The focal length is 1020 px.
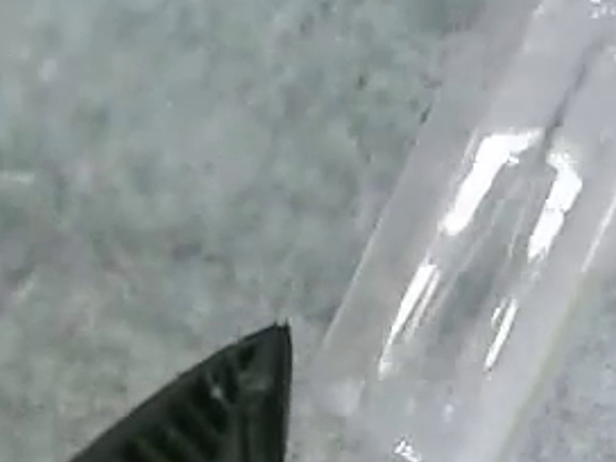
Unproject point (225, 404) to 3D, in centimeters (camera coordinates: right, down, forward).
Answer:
(-0.9, 1.9, 11.7)

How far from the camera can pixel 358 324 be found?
8.37 inches

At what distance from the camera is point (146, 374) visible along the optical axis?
0.211 metres

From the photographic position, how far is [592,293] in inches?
8.47

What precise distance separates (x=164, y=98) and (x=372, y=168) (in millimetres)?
43

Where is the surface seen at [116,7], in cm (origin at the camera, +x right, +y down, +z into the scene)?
(-3.6, -4.2, 19.4)

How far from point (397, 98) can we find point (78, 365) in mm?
83

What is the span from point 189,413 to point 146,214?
94 mm

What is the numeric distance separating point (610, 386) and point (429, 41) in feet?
0.281

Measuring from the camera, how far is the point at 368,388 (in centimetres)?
21.6

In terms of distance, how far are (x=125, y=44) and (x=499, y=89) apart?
0.074 meters

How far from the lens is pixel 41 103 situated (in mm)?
197

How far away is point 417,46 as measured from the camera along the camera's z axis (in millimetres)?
200

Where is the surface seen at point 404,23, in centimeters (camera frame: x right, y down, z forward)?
(1.9, -4.1, 19.9)

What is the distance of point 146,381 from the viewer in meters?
0.211

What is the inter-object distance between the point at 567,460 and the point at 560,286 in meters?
0.040

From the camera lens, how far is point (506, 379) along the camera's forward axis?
0.218m

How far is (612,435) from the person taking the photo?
22.3cm
